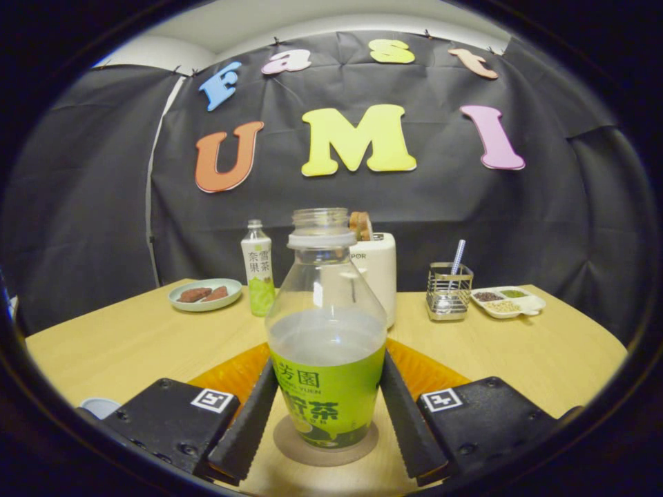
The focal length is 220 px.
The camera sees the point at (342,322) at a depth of 3.7 inches.
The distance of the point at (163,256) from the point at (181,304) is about 22.0 inches.
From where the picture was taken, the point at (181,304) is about 16.8 inches away.
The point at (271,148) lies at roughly 25.7 inches from the camera.
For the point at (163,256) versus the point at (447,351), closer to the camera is the point at (447,351).
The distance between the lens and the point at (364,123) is 23.1 inches.
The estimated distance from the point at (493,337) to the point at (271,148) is 32.6 inches.
